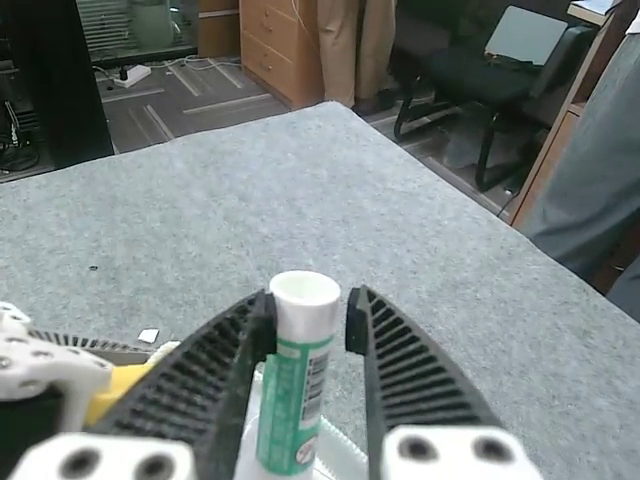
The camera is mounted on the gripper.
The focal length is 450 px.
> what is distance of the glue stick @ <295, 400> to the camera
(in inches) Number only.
5.1
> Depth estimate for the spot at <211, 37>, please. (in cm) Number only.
208.9
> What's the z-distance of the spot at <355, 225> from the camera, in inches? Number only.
20.2
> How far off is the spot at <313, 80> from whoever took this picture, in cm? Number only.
180.4
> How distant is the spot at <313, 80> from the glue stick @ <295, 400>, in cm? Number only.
179.8
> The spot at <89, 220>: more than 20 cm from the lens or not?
yep
